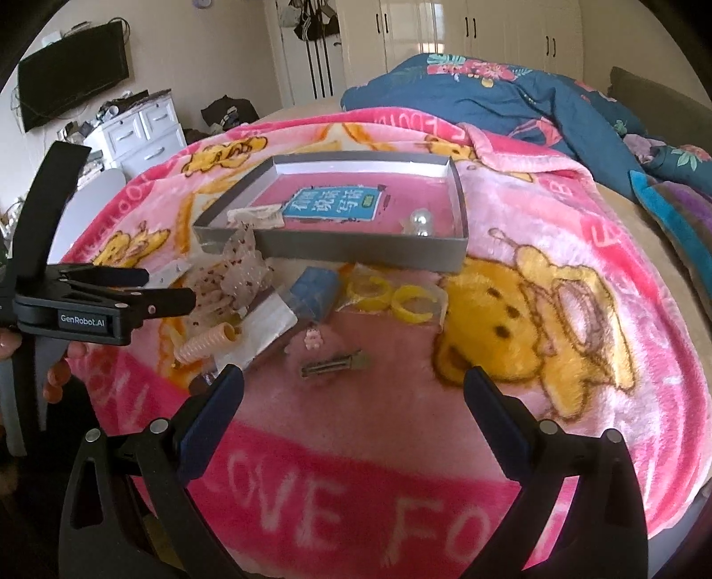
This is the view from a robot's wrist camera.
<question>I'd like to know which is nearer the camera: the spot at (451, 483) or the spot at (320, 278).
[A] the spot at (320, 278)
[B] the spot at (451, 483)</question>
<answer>B</answer>
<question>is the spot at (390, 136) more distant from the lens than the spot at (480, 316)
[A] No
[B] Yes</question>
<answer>B</answer>
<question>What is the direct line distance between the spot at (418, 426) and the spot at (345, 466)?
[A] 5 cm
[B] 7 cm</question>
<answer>A</answer>
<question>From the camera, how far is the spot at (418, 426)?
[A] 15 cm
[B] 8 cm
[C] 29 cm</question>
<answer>A</answer>
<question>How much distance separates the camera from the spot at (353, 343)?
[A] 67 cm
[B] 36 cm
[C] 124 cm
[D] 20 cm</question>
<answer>D</answer>
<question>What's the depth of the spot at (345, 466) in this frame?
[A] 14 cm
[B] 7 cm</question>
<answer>A</answer>
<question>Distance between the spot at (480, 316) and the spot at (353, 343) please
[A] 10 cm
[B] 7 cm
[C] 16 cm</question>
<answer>A</answer>
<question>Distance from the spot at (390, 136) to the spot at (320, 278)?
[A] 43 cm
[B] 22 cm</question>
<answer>A</answer>
